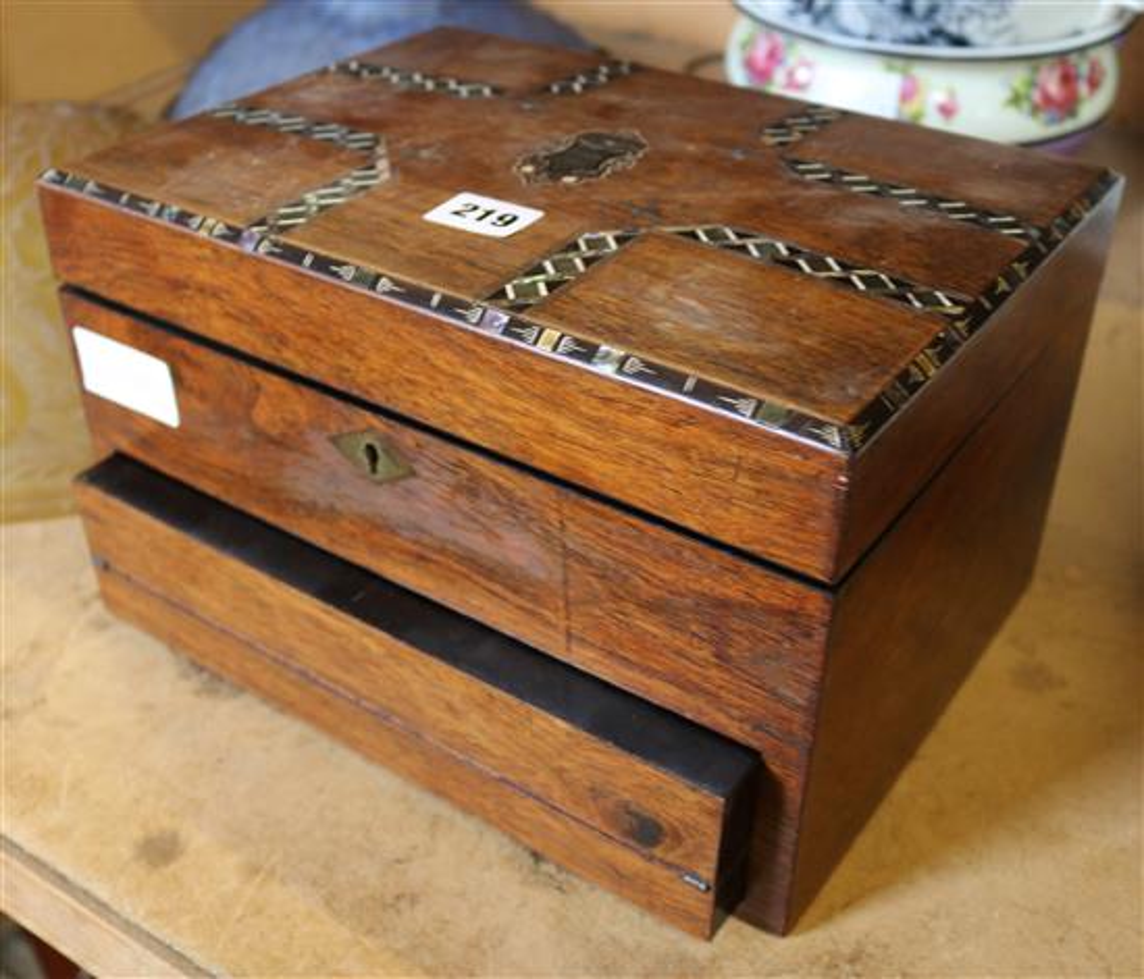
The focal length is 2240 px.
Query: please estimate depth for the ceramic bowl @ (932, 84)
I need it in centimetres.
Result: The ceramic bowl @ (932, 84) sits about 87.1 cm away.
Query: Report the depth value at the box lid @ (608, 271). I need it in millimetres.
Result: Somewhere near 703 mm.
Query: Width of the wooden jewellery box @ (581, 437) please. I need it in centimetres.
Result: Best guess: 32.6 cm.
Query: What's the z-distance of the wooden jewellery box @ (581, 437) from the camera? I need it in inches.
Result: It's roughly 26.6 in from the lens.
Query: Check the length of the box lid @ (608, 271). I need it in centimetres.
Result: Probably 32.9 cm.
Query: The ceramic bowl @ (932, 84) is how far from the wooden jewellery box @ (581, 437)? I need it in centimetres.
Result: They're about 27.8 cm apart.
